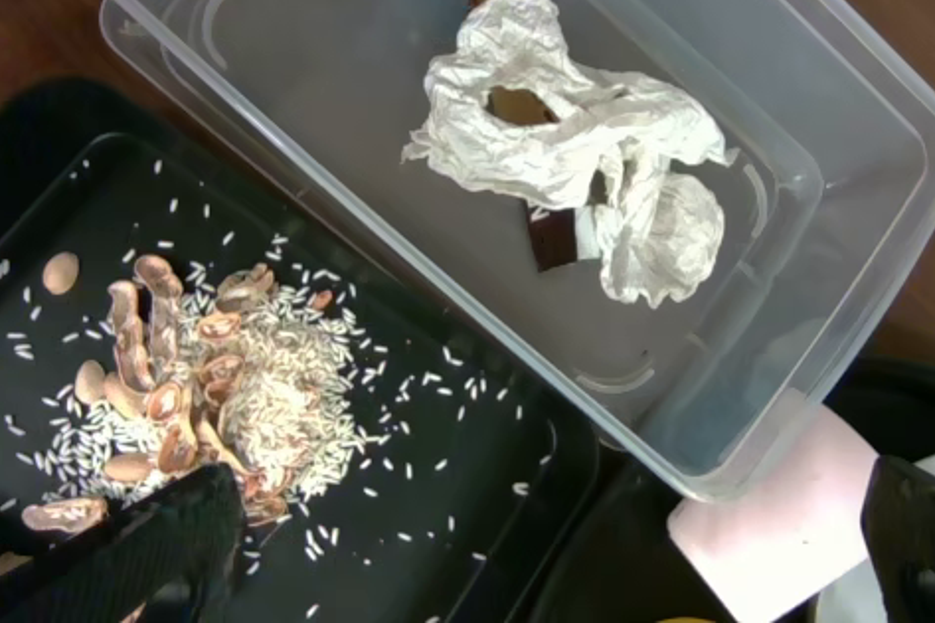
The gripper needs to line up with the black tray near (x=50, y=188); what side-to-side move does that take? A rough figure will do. left by 22cm
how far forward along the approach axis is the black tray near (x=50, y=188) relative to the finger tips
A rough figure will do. approximately 19cm
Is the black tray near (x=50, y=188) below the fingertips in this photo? no
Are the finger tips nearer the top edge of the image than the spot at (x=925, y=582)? yes
